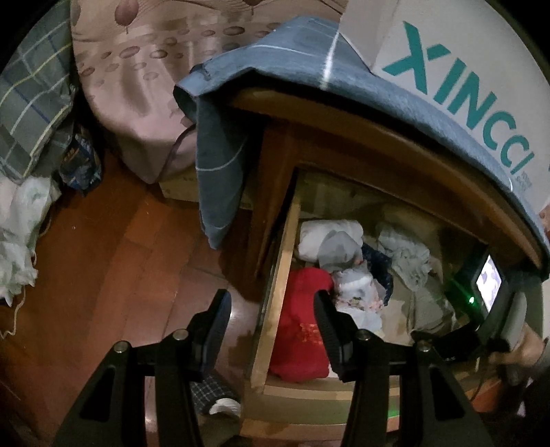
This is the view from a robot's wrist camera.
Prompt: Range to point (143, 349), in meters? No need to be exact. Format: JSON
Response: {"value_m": 0.07}

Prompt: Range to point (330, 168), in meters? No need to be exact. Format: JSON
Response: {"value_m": 0.15}

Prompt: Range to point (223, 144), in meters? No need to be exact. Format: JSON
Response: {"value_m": 0.13}

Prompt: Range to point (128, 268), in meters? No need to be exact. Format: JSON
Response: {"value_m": 0.49}

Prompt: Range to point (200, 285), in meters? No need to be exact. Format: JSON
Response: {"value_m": 0.51}

